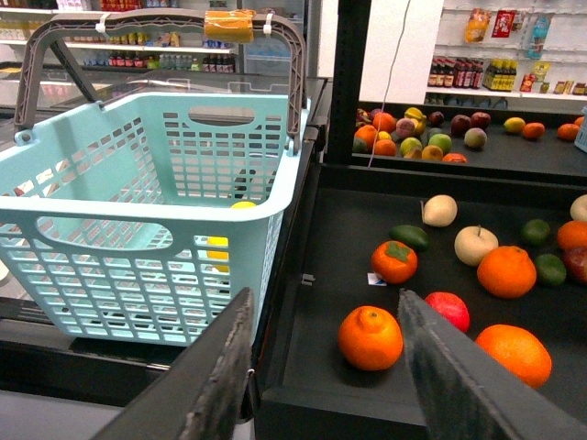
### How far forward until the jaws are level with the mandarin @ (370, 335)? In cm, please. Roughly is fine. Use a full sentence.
Along where the gripper points, the separation between its tips and the mandarin @ (370, 335) is 27 centimeters.

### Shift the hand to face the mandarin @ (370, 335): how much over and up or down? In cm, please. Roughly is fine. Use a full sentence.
Aligning the claw with the mandarin @ (370, 335) in the gripper's frame takes 10 centimeters right and 31 centimeters down.

